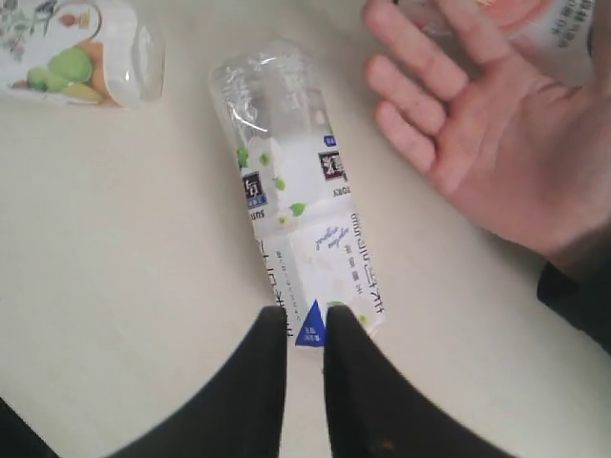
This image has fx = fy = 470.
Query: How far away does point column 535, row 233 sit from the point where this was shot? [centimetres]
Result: about 24 cm
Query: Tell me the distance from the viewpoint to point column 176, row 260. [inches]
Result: about 13 in
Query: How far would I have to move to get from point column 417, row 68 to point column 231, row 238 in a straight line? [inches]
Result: about 6 in
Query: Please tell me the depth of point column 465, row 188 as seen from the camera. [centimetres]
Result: about 25 cm
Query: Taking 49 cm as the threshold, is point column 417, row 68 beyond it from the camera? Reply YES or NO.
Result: NO
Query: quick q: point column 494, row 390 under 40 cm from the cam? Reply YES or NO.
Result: YES
